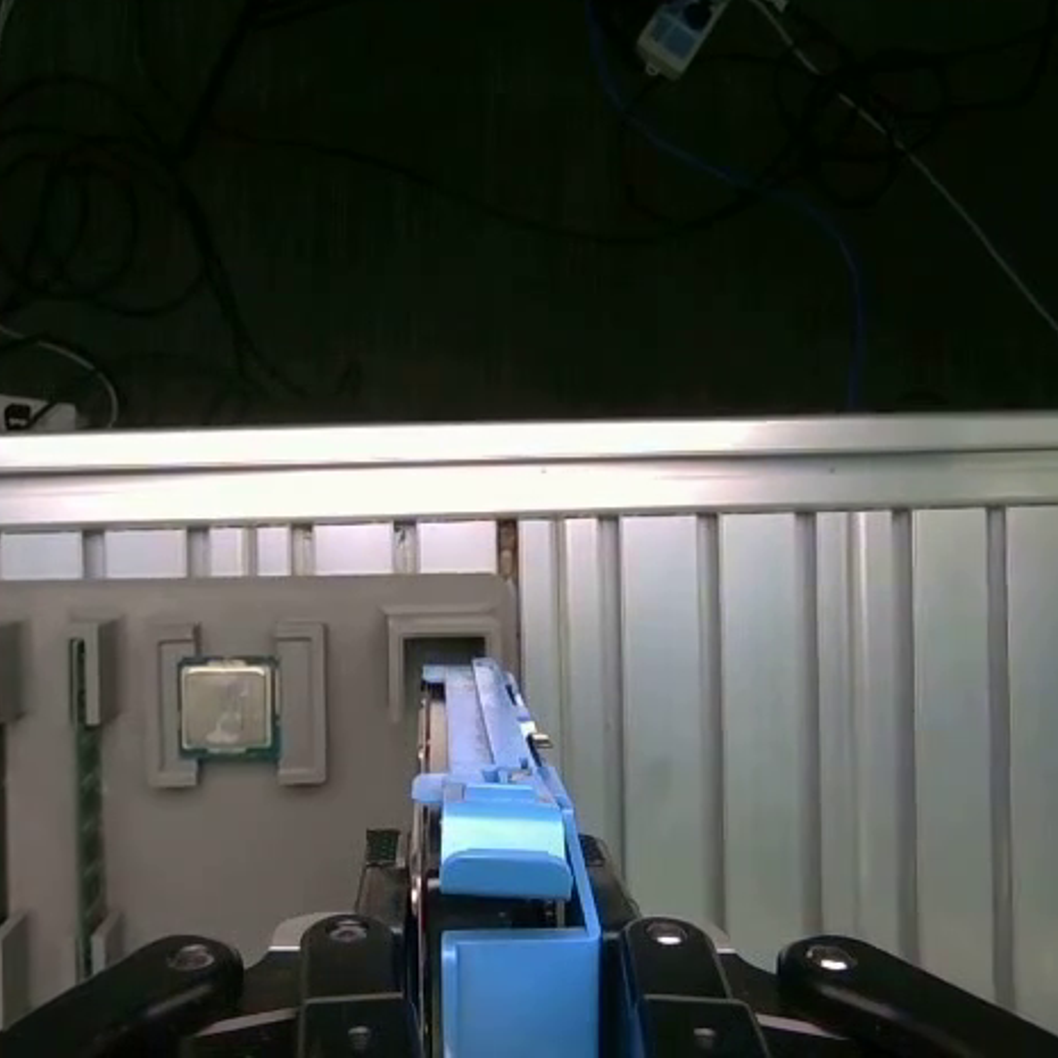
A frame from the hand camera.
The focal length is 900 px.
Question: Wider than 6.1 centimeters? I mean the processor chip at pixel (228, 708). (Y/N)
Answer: N

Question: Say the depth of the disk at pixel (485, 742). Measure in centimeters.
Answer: 17

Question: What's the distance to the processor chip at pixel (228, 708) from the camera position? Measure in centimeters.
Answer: 33

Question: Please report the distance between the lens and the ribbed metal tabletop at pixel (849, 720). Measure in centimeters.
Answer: 36

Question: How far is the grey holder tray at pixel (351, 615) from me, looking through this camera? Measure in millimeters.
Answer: 340

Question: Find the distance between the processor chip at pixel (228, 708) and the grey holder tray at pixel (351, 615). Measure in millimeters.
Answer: 56

